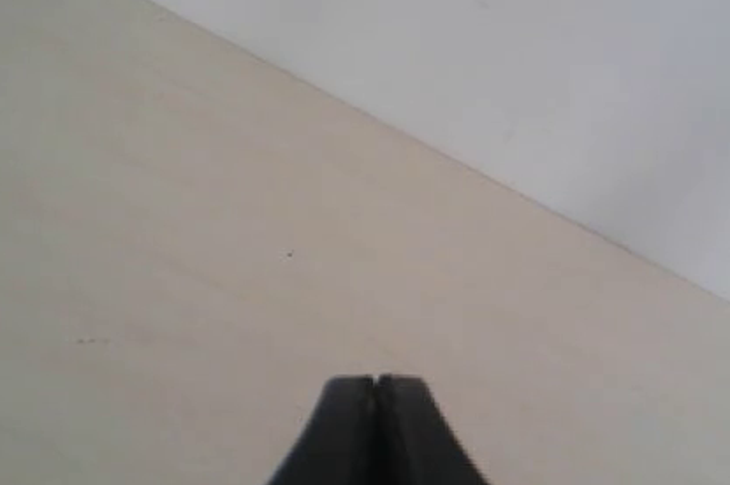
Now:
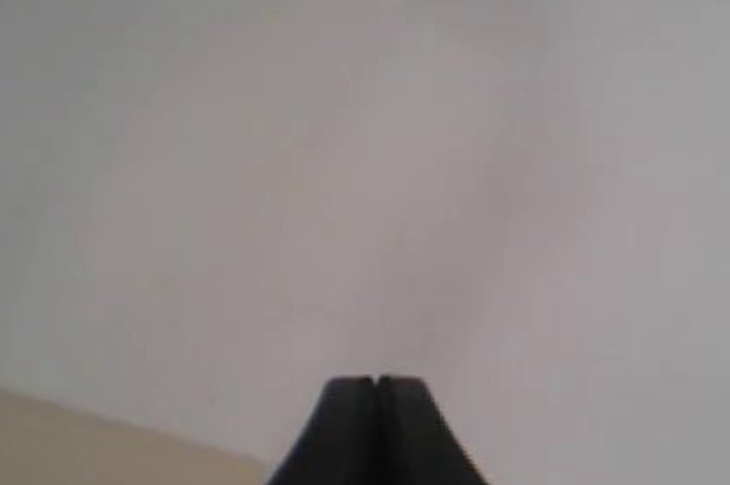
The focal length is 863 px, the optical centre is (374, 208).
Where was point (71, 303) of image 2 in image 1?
[394, 13]
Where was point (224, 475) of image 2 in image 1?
[515, 207]
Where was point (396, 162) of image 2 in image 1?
out of view
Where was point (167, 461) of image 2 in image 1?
[465, 182]
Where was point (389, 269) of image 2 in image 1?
out of view
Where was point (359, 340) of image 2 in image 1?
[678, 97]
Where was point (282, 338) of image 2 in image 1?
[595, 82]
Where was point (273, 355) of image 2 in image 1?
[582, 99]
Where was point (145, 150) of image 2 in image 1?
out of view
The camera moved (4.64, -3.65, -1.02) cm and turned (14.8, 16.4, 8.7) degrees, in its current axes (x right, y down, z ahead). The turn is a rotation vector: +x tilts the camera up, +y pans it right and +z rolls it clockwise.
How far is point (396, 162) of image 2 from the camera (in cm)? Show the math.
Match in image 1: out of view, so can't triangulate
Depth by eye ~ 70.7 cm
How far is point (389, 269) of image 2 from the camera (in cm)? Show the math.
Match in image 1: out of view, so can't triangulate
Depth by eye ~ 73.3 cm
